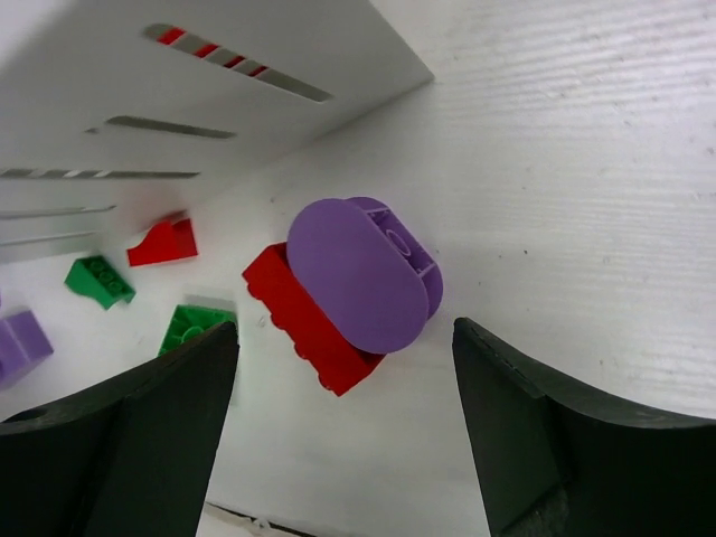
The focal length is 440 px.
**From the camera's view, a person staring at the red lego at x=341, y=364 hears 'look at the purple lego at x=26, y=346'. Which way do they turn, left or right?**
left

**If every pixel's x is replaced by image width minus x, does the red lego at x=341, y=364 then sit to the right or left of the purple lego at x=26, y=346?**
left

